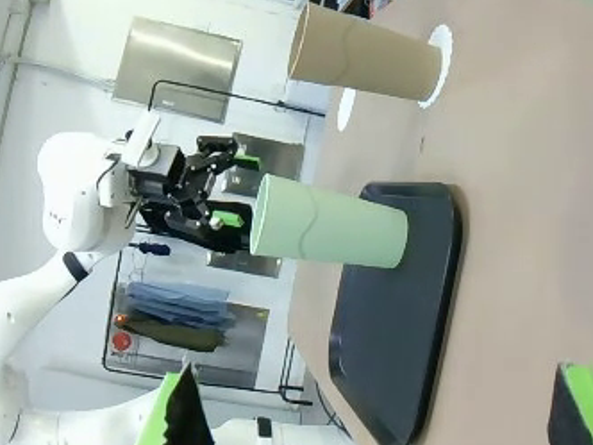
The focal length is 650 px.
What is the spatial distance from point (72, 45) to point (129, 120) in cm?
72.9

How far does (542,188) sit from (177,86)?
4.218 metres

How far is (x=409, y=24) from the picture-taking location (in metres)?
0.818

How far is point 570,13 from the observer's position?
425 mm

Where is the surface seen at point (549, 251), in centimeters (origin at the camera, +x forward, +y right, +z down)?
(41.0, 16.8, 2.0)

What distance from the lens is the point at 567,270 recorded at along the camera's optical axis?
38.6 centimetres

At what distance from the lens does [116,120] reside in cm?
441.6

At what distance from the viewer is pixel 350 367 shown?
0.788 m

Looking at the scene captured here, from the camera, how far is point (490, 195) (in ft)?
1.682

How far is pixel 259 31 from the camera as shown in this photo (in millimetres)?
4479

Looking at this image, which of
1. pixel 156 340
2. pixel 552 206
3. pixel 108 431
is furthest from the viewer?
pixel 156 340

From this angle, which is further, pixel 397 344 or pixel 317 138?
pixel 317 138

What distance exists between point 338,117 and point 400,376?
2.068 ft

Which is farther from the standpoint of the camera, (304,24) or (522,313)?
(304,24)

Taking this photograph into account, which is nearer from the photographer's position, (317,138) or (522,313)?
(522,313)

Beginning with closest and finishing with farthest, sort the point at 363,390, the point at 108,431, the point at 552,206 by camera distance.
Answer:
the point at 552,206
the point at 363,390
the point at 108,431

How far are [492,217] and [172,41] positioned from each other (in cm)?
424.8

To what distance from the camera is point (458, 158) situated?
59.1 centimetres

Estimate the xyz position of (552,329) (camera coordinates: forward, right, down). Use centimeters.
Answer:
(38.9, 16.3, 7.0)

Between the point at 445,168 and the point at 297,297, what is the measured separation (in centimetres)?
64.0

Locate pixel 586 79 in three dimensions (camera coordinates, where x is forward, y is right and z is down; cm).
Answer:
(39.5, 19.3, -9.6)

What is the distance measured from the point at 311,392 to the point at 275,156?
1681mm

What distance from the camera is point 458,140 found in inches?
23.59
